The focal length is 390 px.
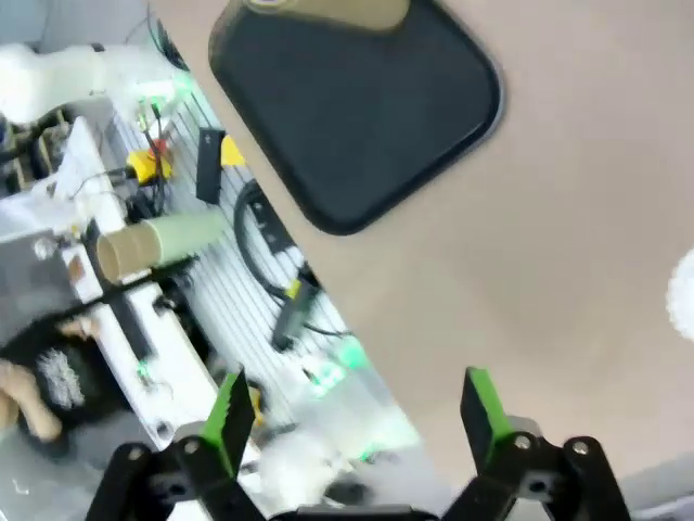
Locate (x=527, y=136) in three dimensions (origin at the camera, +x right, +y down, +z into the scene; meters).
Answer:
(0.159, -0.122, 0.312)

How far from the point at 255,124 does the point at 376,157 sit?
16.9 centimetres

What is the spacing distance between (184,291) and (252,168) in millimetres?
520

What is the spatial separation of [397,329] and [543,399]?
0.617 feet

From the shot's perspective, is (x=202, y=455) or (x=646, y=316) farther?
(x=646, y=316)

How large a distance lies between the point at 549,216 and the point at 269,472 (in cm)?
48.5

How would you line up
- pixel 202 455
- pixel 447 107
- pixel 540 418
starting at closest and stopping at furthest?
pixel 202 455 < pixel 447 107 < pixel 540 418

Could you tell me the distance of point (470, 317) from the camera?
1.307 ft

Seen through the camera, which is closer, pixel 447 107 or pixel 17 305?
pixel 447 107

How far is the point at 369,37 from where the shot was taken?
351 millimetres

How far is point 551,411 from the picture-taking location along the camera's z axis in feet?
1.249

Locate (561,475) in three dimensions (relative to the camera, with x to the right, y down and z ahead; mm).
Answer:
(55, 53, 83)

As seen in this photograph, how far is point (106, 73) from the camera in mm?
565

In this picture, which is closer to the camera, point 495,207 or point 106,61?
point 495,207

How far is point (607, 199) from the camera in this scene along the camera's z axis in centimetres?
29.1

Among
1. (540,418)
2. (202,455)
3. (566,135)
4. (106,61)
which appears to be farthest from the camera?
(106,61)

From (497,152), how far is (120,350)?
46.65 inches

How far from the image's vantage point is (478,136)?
326 millimetres

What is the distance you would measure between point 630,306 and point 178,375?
983mm

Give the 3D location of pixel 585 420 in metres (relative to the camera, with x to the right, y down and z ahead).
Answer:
(0.261, 0.164, 0.361)

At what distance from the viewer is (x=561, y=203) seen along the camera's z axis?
315 millimetres

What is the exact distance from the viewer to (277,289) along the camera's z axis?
28.79 inches

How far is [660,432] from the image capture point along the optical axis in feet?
1.027
